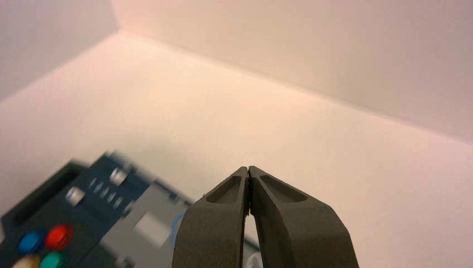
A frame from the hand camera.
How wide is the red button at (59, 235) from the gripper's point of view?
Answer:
About 3.0 cm.
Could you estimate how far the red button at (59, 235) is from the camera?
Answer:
About 30.9 cm.
